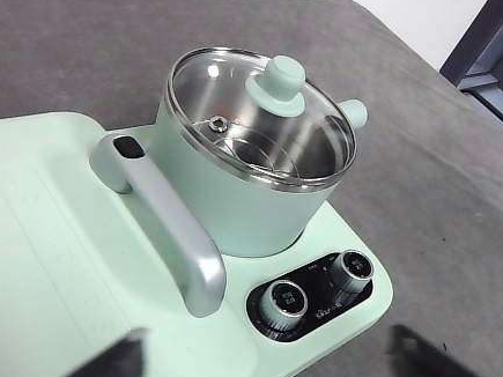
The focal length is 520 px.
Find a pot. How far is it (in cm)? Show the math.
Position in the image: (253, 145)
Opposite edges: (163, 95), (326, 199)
Apparent span = sqrt((326 - 163)^2 + (199 - 95)^2) = 193 px
Physical span ≈ 14.4 cm
Depth = focal length * physical span / apparent span = 520 * 14.4 / 193 = 38.8 cm
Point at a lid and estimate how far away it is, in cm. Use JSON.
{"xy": [249, 108], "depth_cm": 39.5}
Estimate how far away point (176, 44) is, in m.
0.700
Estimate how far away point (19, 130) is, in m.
0.376
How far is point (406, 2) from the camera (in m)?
1.226
